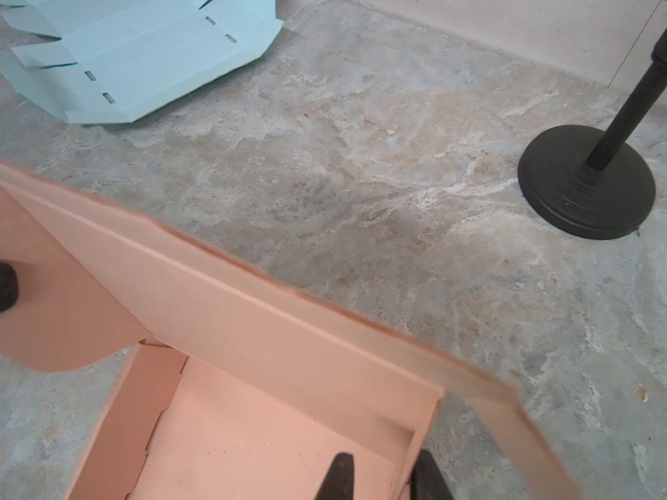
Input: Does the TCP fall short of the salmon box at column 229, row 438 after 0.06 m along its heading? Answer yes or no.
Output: Yes.
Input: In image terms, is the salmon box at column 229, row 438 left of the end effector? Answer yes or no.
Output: Yes.
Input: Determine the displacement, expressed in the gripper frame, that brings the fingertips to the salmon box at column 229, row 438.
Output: Left: 0.080 m, down: 0.084 m, forward: 0.080 m.
